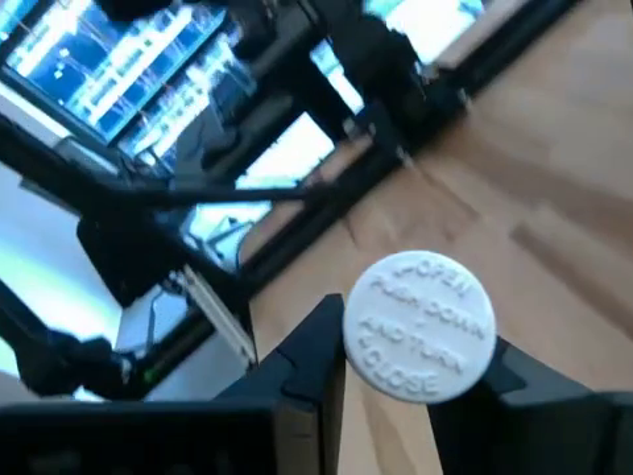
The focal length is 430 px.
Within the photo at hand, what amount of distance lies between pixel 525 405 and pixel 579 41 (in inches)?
22.62

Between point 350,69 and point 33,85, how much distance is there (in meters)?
3.459

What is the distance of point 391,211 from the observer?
1.758 ft

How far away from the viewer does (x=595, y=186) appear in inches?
14.13

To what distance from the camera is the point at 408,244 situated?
47.9 cm

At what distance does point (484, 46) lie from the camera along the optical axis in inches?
23.21

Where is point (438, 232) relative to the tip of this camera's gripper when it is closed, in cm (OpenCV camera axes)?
(11.6, -2.4, 34.9)

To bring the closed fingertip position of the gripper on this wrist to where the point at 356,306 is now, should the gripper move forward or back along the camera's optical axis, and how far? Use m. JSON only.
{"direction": "back", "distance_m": 0.040}

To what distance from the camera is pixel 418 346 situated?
65 millimetres

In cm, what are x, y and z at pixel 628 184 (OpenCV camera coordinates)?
(26.2, -4.5, 33.9)

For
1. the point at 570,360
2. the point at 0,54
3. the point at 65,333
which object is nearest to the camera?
the point at 570,360

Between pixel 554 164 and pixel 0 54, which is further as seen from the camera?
pixel 0 54

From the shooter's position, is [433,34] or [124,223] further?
[433,34]

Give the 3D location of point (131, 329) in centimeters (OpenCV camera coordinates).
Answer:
(-130.0, 64.7, 307.7)

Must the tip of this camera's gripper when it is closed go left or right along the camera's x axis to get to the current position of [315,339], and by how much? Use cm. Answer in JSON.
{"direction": "left", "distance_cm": 1.7}

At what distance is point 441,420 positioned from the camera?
80mm

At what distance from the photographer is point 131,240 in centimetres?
54.9

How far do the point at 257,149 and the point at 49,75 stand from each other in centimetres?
299.8

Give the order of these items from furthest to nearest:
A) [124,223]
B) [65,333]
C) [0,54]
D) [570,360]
[0,54] > [65,333] > [124,223] > [570,360]

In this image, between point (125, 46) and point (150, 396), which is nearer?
point (150, 396)

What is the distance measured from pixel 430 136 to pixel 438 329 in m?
0.546

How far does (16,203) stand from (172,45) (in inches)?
60.23

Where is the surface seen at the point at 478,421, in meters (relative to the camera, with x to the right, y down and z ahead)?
(0.025, 0.028, 0.064)

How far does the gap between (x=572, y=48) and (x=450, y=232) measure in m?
0.277

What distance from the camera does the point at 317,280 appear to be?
557 mm

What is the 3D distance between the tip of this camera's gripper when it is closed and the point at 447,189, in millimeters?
411

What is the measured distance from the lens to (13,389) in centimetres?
247.6
